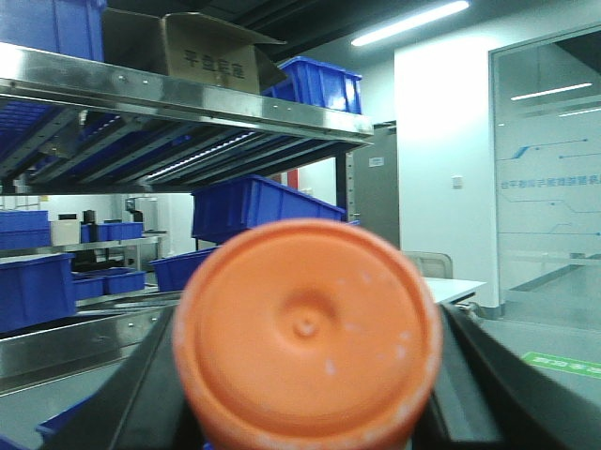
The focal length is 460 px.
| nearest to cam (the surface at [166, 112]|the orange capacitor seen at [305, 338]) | The orange capacitor seen at [305, 338]. |
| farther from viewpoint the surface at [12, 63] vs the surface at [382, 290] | The surface at [12, 63]. |
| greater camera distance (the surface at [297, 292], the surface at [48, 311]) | The surface at [48, 311]. |
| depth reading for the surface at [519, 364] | 0.084 meters. |
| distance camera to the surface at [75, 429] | 0.071 meters. |
